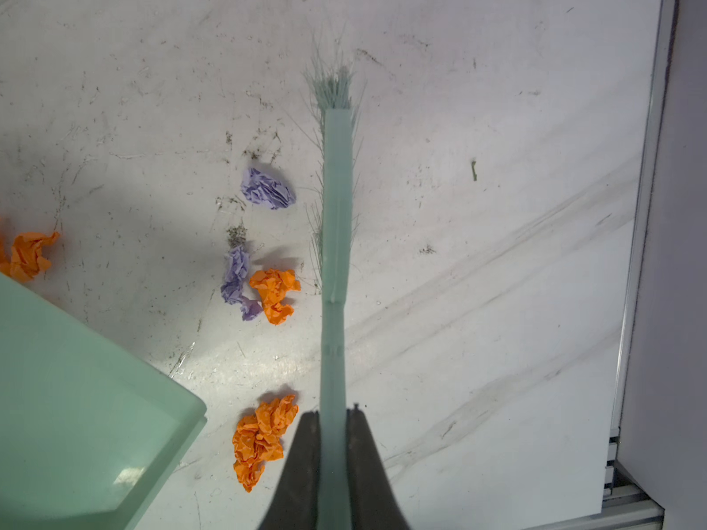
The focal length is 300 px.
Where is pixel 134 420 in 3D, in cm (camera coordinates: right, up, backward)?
(-11.9, -7.9, -15.4)

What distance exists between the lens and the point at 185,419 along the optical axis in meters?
0.16

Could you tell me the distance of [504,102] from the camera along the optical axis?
9.59 inches

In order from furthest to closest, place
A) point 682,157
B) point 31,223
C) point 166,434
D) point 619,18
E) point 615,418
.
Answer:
point 615,418 > point 682,157 > point 619,18 > point 31,223 > point 166,434

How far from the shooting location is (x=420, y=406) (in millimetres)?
290

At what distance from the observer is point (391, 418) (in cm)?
28.7

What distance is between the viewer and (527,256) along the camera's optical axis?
0.907 feet

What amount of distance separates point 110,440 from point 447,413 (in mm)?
267

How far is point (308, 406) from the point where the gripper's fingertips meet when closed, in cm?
19.1

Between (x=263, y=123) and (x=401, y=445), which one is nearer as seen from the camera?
(x=263, y=123)

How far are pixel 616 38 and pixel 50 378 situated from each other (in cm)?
44.1

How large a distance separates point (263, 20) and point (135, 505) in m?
0.29

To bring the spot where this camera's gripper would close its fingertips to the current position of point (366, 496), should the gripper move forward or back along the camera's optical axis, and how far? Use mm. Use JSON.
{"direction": "back", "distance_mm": 31}

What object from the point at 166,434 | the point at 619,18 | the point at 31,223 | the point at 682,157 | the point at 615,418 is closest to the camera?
the point at 166,434

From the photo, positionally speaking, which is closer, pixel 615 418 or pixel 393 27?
pixel 393 27

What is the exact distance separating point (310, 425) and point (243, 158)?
0.19 m

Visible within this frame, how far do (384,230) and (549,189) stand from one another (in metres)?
0.14

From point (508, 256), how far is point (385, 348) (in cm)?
13.1

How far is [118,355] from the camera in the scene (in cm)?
14.8

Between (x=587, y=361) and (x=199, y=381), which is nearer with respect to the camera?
(x=199, y=381)

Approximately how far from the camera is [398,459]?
0.30 m

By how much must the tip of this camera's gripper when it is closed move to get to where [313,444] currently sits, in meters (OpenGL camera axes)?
(-0.002, 0.004, 0.017)

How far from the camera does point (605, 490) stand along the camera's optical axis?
0.37m

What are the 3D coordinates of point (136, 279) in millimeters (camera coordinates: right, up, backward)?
(-170, -11, -219)

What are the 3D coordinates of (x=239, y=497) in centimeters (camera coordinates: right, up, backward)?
(-10.8, -20.4, -27.6)

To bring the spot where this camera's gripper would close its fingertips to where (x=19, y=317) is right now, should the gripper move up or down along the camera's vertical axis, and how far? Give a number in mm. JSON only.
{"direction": "up", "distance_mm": 23}

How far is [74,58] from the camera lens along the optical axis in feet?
0.60
